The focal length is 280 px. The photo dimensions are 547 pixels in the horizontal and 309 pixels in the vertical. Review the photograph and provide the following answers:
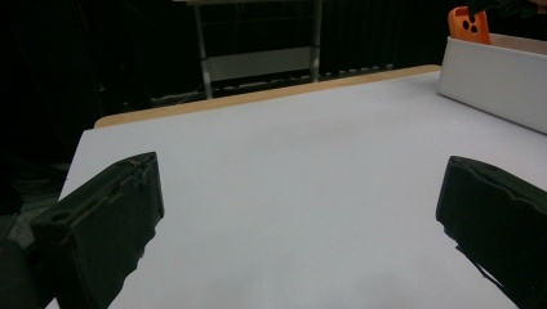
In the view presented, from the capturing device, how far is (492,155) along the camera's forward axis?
0.33 metres

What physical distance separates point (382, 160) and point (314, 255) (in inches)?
6.36

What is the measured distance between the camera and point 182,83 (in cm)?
213.3

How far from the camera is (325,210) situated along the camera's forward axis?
0.26 metres

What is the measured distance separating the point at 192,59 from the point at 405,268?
2.14m

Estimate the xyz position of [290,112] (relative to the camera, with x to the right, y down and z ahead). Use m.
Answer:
(0.027, -0.067, 0.445)

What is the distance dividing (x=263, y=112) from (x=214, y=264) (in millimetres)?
280

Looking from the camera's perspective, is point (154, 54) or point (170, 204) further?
point (154, 54)

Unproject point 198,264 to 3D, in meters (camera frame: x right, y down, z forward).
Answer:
(-0.058, 0.084, 0.213)

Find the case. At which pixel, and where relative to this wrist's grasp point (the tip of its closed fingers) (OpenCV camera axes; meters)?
[468, 25], offset (0.319, -0.227, 0.353)

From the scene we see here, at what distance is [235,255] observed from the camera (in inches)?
8.66

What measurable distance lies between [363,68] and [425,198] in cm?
263.5

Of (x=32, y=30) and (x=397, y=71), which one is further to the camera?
(x=32, y=30)

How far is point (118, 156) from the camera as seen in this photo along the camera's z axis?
34.2 centimetres

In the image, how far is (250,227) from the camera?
24.4 centimetres

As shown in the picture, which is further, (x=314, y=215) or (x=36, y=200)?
(x=36, y=200)

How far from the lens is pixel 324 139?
1.212 feet

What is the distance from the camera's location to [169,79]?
2.08 metres
